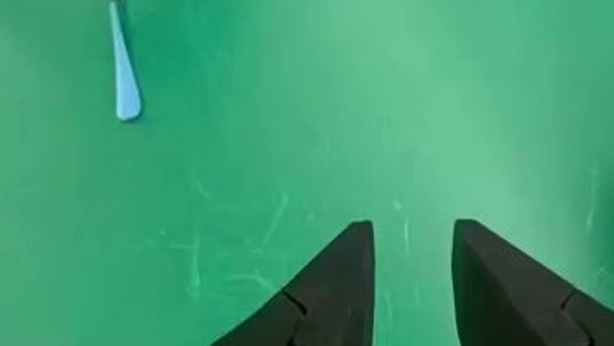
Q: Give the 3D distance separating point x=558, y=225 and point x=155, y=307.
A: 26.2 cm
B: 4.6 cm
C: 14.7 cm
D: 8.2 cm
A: A
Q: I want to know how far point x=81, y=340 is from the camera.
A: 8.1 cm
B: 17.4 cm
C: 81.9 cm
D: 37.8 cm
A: D
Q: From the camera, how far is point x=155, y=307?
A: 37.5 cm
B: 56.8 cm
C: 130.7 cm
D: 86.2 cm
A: A
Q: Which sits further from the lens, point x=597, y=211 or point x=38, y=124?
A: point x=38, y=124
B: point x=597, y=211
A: A
